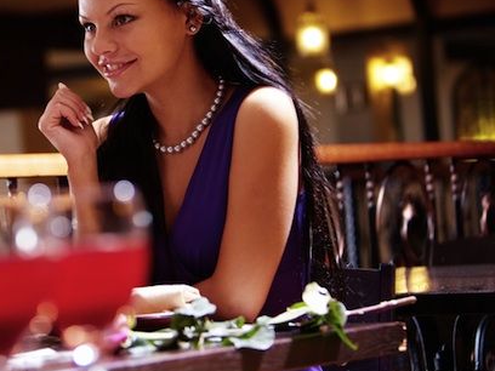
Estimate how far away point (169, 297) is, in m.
2.523
